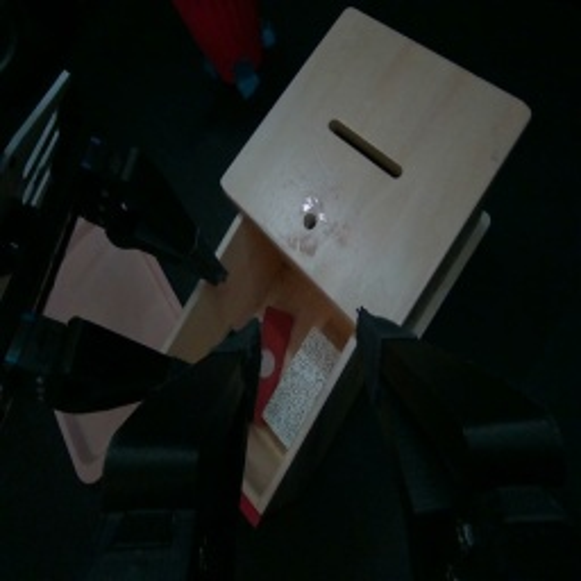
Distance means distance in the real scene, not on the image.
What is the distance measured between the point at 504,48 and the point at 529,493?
375 mm

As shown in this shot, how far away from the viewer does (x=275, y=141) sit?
0.814 feet

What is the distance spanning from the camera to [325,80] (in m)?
0.252

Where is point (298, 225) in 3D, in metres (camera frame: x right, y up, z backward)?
(0.005, 0.031, -0.225)

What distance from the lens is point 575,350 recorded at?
248 mm

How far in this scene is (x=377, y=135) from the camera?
0.230 meters

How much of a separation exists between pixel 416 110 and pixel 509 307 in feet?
0.443

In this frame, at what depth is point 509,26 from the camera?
347 mm

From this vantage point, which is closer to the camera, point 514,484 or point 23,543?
point 514,484

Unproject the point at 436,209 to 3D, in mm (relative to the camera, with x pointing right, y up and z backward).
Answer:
(86, 36, -207)

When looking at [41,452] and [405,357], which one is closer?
[405,357]

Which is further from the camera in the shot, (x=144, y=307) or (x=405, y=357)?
(x=144, y=307)

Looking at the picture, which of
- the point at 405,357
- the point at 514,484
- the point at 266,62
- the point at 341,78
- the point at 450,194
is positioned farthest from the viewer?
the point at 266,62

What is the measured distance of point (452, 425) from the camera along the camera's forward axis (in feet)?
0.246

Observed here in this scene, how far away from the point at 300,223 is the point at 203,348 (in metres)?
0.117

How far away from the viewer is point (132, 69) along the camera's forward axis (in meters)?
0.499

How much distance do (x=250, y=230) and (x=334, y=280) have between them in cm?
8.5

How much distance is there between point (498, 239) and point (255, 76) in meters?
0.287

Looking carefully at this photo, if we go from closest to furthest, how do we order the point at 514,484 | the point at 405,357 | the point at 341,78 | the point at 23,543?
the point at 514,484, the point at 405,357, the point at 341,78, the point at 23,543

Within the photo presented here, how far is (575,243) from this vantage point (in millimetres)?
270

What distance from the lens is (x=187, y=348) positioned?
268mm

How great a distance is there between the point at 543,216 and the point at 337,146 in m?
0.180

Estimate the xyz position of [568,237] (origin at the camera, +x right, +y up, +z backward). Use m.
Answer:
(0.215, 0.032, -0.273)
